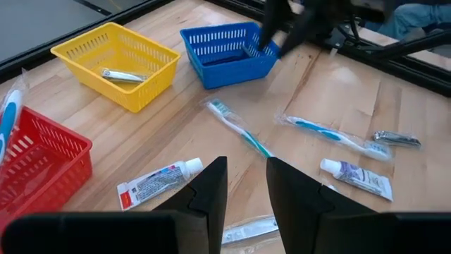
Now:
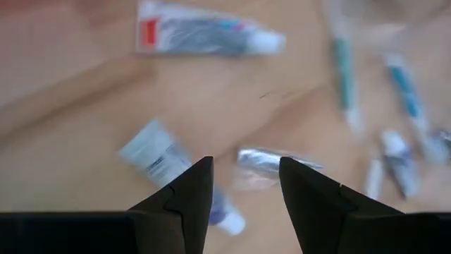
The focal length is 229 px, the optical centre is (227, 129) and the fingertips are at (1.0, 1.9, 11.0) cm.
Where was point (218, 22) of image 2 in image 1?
[161, 171]
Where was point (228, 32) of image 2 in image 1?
[167, 173]
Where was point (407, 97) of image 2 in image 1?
[323, 132]
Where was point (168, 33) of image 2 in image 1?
[136, 192]
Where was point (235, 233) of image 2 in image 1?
out of view
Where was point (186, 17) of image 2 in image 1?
[143, 179]
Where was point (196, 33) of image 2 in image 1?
[151, 184]
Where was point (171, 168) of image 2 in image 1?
out of view
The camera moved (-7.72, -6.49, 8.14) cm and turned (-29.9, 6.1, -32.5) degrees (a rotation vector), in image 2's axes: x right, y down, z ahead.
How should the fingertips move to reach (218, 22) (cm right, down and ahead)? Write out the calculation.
In image 1: (161, 171)
Lens distortion: small
With the camera's turn undone = (161, 171) rotated by (29.9, -6.1, 32.5) degrees = (150, -3)
Disparity in x = 150 − 218 = -68 px
Pixels from centre = 150 − 227 = -77 px
Depth = (focal length × move right − pixels from centre × move ahead) ÷ disparity = (229 × (-7.72) − (-77) × 8.14) ÷ (-68) = (-1767.88 − (-626.78)) ÷ (-68) = -1141.1 ÷ (-68) = 16.8 cm
Right of the camera = (x − centre x) × depth ÷ focal length = (218 − 227) × 16.8 ÷ 229 = -0.7 cm
Down from the camera = (y − centre y) × depth ÷ focal length = (22 − 129) × 16.8 ÷ 229 = -7.8 cm
From the fingertips = (right, down, depth) − fingertips = (-0.7, -7.8, 16.8) − (1.0, 1.9, 11.0) = (-1.7, -9.7, 5.8) cm
Between the fingers? no
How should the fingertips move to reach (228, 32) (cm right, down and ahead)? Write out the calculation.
In image 1: (167, 173)
Lens distortion: small
With the camera's turn undone = (167, 173) rotated by (29.9, -6.1, 32.5) degrees = (155, 3)
Disparity in x = 155 − 228 = -73 px
Pixels from centre = 155 − 227 = -72 px
Depth = (focal length × move right − pixels from centre × move ahead) ÷ disparity = (229 × (-7.72) − (-72) × 8.14) ÷ (-73) = (-1767.88 − (-586.08)) ÷ (-73) = -1181.8 ÷ (-73) = 16.2 cm
Right of the camera = (x − centre x) × depth ÷ focal length = (228 − 227) × 16.2 ÷ 229 = 0.1 cm
Down from the camera = (y − centre y) × depth ÷ focal length = (32 − 129) × 16.2 ÷ 229 = -6.9 cm
From the fingertips = (right, down, depth) − fingertips = (0.1, -6.9, 16.2) − (1.0, 1.9, 11.0) = (-0.9, -8.8, 5.2) cm
Between the fingers? no
